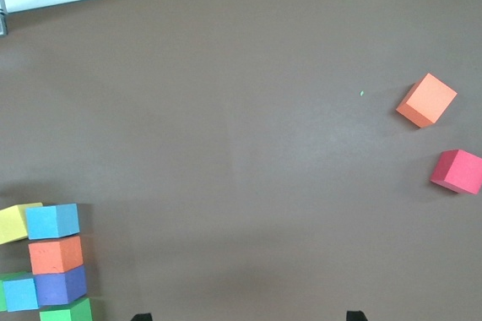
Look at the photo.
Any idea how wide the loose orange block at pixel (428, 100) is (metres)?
around 0.07 m

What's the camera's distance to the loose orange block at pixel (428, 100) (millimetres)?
around 549 mm

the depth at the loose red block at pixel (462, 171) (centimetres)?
around 56 cm

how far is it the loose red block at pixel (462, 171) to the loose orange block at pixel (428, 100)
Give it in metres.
around 0.14 m

